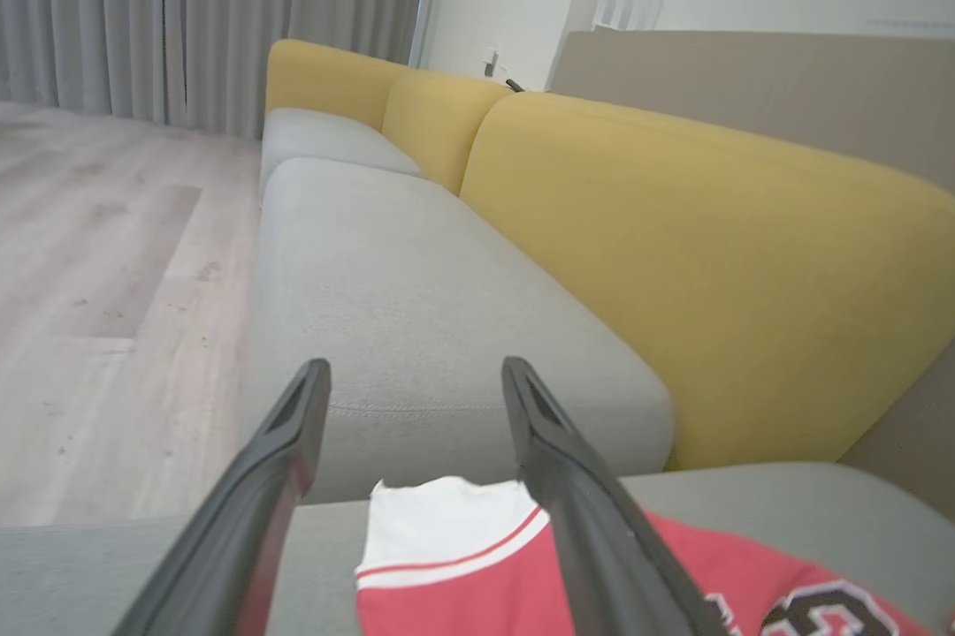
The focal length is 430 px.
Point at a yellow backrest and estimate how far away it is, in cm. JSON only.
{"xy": [773, 261], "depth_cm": 54.4}
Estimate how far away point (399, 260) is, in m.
0.695
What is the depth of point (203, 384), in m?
0.872
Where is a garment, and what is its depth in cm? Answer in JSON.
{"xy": [459, 571], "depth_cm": 25.9}
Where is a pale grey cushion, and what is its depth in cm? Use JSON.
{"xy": [400, 292], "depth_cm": 59.7}
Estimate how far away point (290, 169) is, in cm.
113.8
